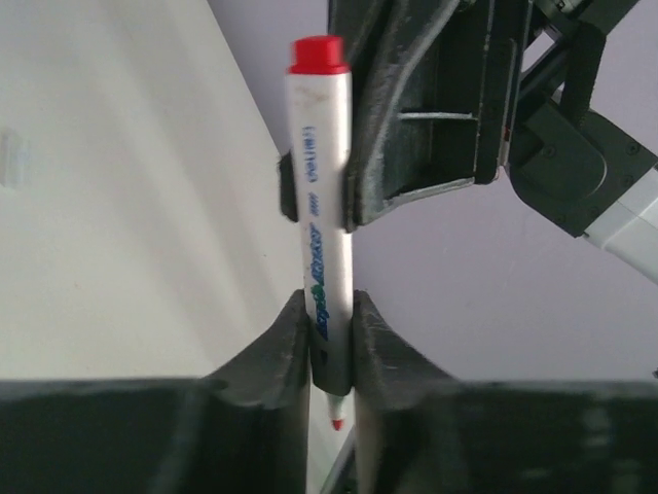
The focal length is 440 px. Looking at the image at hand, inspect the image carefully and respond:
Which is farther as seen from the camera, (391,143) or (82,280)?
(82,280)

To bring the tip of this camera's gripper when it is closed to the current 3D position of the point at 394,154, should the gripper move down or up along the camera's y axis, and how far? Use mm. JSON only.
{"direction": "up", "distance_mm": 44}

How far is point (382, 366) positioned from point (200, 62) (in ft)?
1.946

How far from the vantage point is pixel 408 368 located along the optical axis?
83 mm

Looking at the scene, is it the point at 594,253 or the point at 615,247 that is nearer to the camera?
the point at 615,247

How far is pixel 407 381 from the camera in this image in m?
0.076

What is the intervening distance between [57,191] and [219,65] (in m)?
0.371

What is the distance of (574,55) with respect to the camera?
212 mm

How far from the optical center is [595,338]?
64.9 cm

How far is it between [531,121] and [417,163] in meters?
0.104

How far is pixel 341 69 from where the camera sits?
0.290ft

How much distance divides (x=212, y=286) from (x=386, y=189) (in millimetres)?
345

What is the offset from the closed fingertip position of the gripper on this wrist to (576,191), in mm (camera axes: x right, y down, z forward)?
(125, -46, 72)

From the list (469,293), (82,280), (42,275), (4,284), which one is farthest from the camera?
(469,293)

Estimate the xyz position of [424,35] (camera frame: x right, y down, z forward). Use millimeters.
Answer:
(25, -55, 115)

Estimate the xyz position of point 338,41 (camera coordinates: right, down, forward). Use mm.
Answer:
(2, -41, 88)

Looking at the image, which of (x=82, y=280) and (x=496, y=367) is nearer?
(x=82, y=280)

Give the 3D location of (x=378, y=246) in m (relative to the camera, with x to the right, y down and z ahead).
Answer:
(0.082, -0.001, 0.722)

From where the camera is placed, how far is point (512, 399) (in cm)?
3.3

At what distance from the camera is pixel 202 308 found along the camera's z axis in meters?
0.411

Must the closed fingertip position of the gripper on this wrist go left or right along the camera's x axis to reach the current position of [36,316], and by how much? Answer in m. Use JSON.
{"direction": "left", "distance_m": 0.186}

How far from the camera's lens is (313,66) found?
0.289ft

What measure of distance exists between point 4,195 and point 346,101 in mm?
296

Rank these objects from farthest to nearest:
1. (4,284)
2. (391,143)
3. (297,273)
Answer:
(297,273) → (4,284) → (391,143)

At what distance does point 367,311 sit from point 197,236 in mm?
353

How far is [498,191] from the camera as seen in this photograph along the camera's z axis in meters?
0.646

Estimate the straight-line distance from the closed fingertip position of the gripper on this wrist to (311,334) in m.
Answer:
0.032
